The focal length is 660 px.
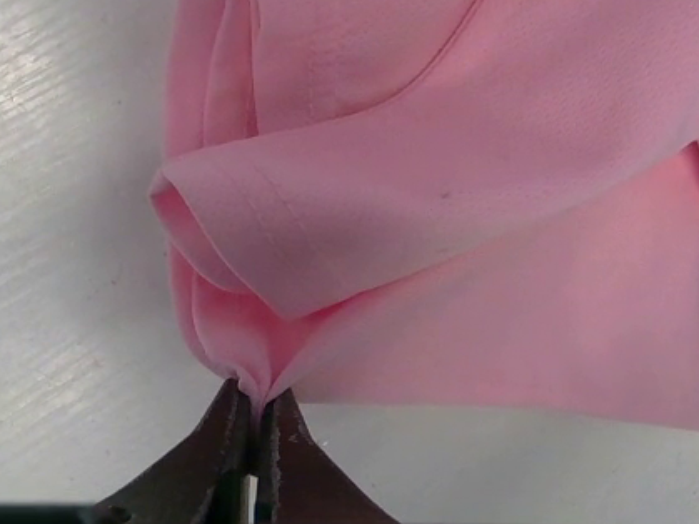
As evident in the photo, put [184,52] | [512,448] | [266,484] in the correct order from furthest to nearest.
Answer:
[512,448] → [184,52] → [266,484]

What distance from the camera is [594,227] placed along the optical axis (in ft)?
0.627

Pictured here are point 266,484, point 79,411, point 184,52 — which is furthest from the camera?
point 79,411

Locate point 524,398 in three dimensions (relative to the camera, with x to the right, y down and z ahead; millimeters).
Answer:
(55, 43, 207)

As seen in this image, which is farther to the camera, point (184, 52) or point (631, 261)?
point (631, 261)

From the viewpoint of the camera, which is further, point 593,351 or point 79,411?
point 593,351

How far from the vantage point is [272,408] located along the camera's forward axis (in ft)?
0.397

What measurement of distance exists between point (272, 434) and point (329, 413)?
0.097m

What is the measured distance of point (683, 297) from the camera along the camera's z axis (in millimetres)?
206

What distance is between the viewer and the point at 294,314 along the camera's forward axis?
0.155m

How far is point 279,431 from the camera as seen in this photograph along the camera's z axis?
0.351ft

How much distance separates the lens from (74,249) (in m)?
0.162

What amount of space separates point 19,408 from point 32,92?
0.273 ft

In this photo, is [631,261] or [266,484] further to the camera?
[631,261]

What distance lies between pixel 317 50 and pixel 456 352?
94 millimetres

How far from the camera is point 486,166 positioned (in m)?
0.161

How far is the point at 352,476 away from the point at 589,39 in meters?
0.142

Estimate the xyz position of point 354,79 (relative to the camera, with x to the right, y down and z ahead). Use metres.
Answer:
(0.001, -0.043, 0.160)

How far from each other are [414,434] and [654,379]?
0.258 ft

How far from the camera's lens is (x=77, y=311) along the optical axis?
16.7 cm

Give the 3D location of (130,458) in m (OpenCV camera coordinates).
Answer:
(-0.065, 0.058, 0.184)

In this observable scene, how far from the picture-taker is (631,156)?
16.6cm

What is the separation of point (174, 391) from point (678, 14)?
0.158 metres
